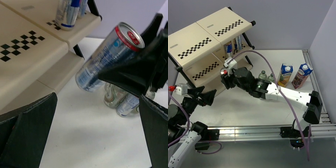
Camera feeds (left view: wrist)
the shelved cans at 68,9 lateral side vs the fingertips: left
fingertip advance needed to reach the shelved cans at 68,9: 26.9 cm
